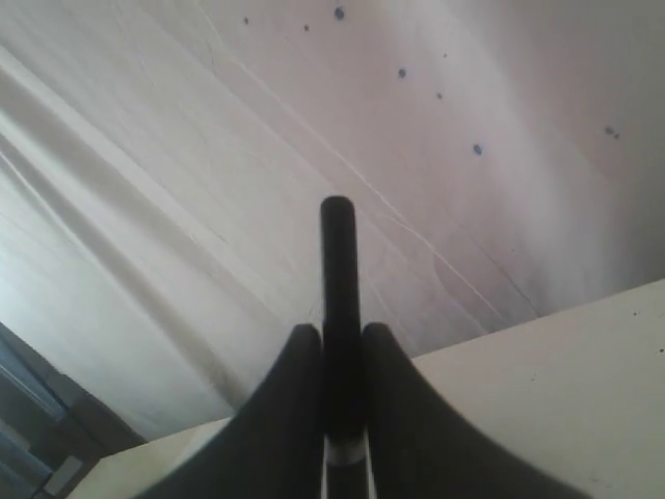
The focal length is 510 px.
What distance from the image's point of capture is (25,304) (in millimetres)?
1775

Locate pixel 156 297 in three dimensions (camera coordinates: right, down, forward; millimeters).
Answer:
(-391, 156, 1149)

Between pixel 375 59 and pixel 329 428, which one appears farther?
pixel 375 59

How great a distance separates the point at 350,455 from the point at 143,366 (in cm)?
154.8

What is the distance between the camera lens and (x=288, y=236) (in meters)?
0.752

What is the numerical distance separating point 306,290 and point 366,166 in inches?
11.52

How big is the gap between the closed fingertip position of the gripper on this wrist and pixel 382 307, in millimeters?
632

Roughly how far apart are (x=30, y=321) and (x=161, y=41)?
64.07 inches

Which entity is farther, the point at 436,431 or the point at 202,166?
the point at 202,166

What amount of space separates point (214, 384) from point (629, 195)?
108.8 cm

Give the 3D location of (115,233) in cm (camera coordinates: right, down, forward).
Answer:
(-43.9, 1.1, 105.0)

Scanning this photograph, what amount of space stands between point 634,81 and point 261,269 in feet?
1.965

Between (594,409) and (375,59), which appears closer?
(594,409)

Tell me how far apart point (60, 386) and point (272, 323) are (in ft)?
7.125

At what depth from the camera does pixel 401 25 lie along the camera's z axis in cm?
46.7

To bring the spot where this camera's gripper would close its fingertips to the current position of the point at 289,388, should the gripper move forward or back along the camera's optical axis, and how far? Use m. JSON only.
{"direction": "back", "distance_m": 0.031}

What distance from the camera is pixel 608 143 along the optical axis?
0.431 m

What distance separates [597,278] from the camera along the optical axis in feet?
1.691

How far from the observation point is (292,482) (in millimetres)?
64

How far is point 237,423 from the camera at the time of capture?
7.9 centimetres

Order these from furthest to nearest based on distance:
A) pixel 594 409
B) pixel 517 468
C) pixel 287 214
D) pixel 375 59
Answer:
pixel 287 214 → pixel 375 59 → pixel 594 409 → pixel 517 468

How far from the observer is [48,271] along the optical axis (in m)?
1.421

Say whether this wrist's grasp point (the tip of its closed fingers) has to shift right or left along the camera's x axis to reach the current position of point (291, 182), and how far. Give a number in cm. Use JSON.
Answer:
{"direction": "left", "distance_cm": 5.4}

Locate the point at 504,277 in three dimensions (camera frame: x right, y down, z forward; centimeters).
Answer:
(19.8, 5.6, 58.9)

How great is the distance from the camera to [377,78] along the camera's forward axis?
515mm

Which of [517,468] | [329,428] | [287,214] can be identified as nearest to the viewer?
[517,468]

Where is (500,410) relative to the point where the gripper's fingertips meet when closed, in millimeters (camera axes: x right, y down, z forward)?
(136, 114, 299)
